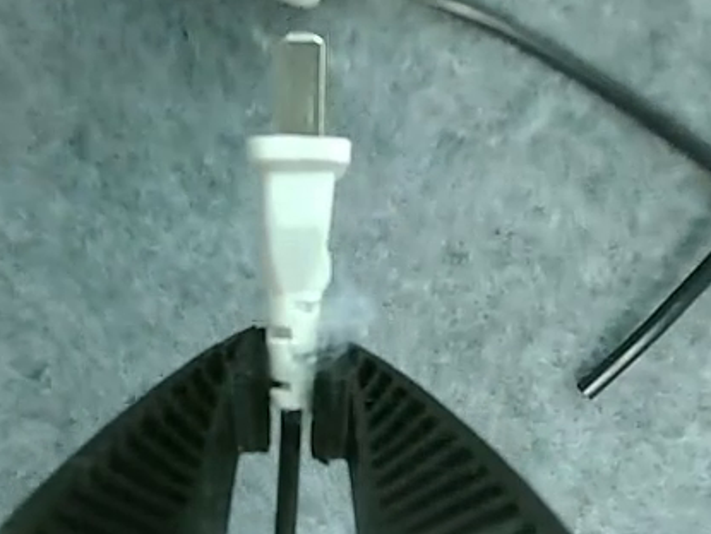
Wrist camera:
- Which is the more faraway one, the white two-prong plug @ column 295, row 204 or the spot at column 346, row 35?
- The spot at column 346, row 35 is deeper.
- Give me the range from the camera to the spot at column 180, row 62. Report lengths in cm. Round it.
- The spot at column 180, row 62 sits about 19 cm away.
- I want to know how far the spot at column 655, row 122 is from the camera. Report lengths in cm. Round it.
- Depth: 19 cm.
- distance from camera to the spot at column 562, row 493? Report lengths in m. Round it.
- Roughly 0.20 m.
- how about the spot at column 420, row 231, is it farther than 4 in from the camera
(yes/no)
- yes
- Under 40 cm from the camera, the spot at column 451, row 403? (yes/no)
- yes
